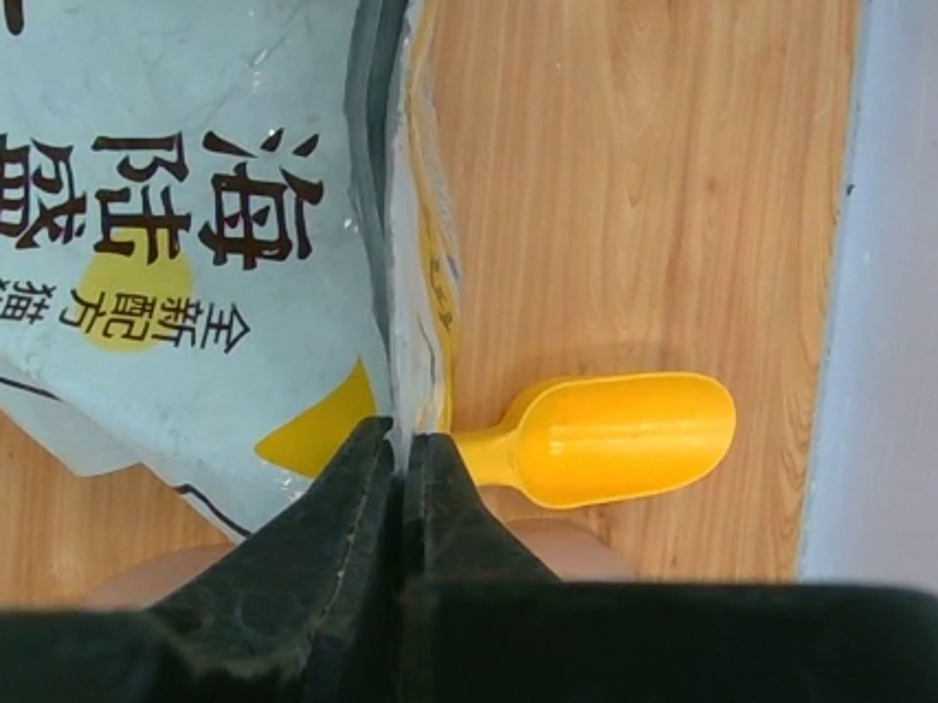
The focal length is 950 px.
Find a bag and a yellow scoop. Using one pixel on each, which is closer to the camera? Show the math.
Bag: pixel (139, 31), depth ≈ 16.7 cm
Yellow scoop: pixel (605, 438), depth ≈ 43.1 cm
Compare the depths: 16.7 < 43.1
Closer: bag
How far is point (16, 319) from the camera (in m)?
0.179
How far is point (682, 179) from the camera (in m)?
0.497
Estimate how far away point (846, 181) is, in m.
0.559
